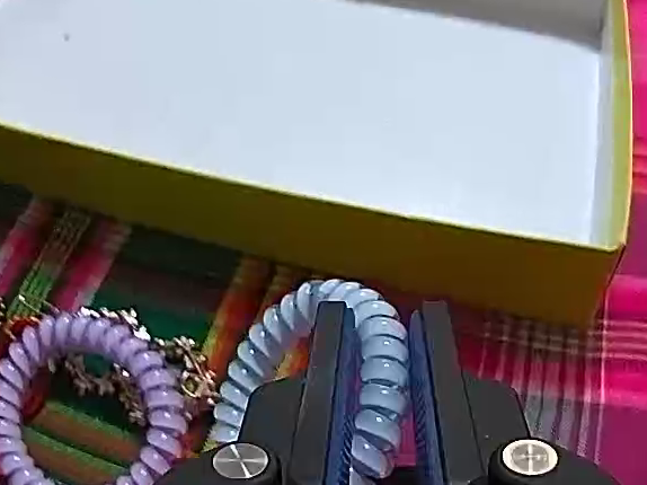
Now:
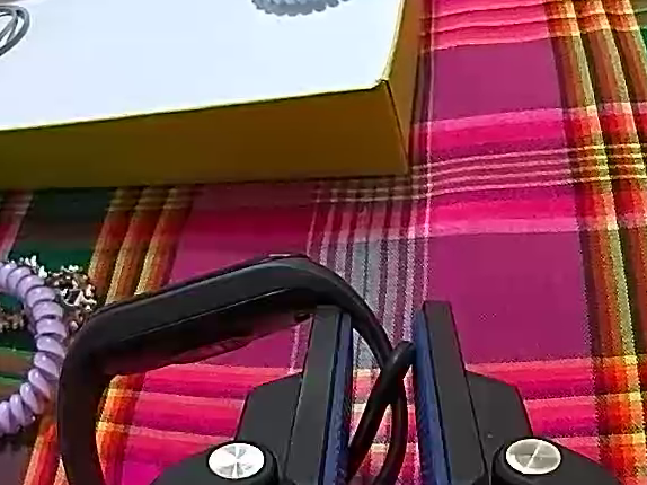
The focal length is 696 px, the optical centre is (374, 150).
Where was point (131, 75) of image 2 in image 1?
[265, 115]
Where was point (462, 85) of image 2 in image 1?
[641, 240]
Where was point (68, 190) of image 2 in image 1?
[175, 236]
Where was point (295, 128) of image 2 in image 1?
[503, 263]
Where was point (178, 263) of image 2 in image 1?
hidden
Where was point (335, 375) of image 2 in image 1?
on the gripper
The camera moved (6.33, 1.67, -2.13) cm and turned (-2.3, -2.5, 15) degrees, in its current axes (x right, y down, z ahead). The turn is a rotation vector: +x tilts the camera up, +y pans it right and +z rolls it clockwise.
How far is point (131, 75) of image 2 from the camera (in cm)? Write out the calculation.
In image 1: (265, 115)
Lens distortion: too large to triangulate
Estimated depth ≈ 25.4 cm
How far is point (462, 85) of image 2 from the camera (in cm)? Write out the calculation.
In image 1: (641, 240)
Lens distortion: too large to triangulate
Estimated depth ≈ 21.4 cm
